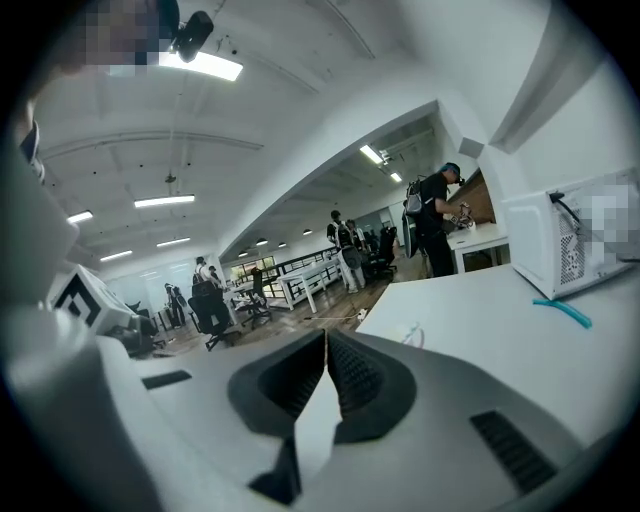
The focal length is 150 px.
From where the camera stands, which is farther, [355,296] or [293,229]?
[293,229]

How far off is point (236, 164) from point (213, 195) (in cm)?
155.6

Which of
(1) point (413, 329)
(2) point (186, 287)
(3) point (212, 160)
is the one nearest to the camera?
(1) point (413, 329)

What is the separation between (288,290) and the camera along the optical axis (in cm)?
298.8

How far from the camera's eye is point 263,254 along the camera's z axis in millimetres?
4740

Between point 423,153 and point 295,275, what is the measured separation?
4824mm

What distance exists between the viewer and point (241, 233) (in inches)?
149.43

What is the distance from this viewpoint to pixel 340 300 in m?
2.757

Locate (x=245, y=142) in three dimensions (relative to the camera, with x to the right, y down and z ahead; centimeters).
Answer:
(-146.8, -212.3, 225.7)

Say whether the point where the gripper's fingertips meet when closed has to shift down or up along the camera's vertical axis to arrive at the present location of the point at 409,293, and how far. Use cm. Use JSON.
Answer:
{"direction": "down", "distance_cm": 10.0}

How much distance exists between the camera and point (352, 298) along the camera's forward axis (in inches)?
105.19

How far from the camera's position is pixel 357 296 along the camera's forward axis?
2691 millimetres

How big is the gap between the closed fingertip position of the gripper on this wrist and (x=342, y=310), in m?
2.354

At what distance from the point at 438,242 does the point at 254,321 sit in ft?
10.529

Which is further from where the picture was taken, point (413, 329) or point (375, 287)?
point (375, 287)

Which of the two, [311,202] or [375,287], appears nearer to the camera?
[375,287]

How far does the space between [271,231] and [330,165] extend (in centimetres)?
333.3

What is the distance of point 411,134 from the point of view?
2.527m

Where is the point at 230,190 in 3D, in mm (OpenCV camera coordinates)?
(-2692, -1879, 3762)

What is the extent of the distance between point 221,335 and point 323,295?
219.5 centimetres

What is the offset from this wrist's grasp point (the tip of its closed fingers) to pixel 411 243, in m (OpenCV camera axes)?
(0.869, -0.170, 1.253)

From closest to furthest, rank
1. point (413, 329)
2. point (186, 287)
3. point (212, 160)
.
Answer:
point (413, 329) → point (212, 160) → point (186, 287)

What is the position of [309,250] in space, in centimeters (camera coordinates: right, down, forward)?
(-43.5, -15.1, 459.8)

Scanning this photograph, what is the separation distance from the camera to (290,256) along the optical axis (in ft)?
15.244

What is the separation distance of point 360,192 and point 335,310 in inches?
159.88

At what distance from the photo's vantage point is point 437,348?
0.805ft

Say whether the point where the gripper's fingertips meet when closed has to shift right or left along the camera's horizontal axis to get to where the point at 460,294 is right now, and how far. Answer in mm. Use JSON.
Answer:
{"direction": "right", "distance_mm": 460}
